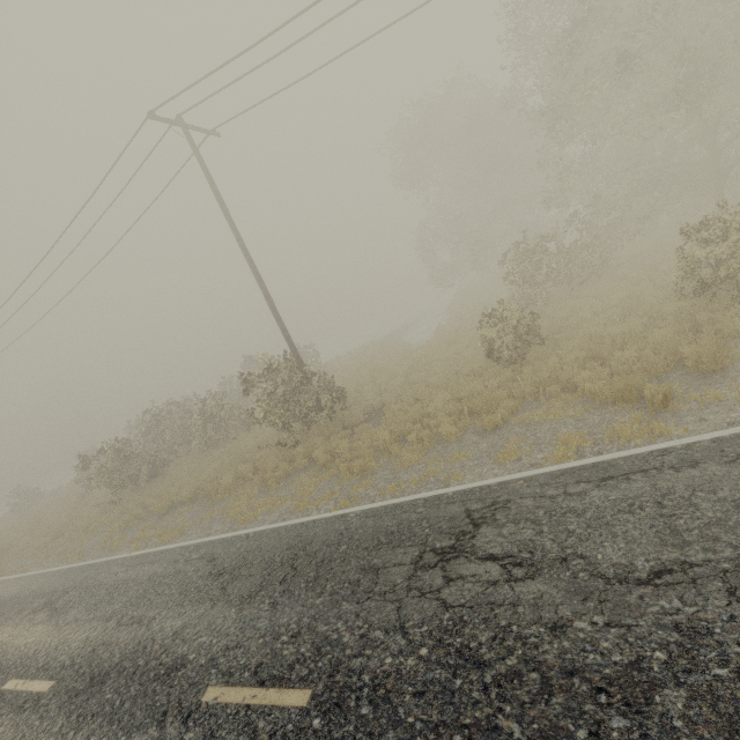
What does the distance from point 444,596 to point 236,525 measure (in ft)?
23.4

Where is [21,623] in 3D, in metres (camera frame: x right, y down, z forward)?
(-9.13, 6.65, 9.70)

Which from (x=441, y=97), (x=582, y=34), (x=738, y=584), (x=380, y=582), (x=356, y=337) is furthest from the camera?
(x=356, y=337)

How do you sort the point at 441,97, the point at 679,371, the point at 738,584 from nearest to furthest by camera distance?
1. the point at 738,584
2. the point at 679,371
3. the point at 441,97

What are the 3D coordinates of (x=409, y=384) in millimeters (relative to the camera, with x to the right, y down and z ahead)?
(1542, 559, 14305)

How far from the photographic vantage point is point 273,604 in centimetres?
605

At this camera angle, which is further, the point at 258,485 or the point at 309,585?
the point at 258,485

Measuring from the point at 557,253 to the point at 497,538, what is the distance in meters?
14.6

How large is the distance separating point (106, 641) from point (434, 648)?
6.90m

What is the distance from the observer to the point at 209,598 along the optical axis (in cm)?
701

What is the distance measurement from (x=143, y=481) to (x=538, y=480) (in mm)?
18485

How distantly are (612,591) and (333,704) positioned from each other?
10.6 ft

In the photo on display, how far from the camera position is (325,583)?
598 cm

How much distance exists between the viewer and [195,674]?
5.36m

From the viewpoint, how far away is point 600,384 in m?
7.77

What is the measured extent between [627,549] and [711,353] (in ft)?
16.3

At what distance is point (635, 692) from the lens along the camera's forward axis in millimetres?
3055

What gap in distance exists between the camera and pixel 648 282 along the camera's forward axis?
13.2m

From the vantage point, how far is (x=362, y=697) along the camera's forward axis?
399 cm

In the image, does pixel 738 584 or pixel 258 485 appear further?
pixel 258 485

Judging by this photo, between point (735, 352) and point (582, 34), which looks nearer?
point (735, 352)

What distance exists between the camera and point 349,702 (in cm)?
401

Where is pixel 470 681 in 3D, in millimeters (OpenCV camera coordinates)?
(994, 3096, 3676)
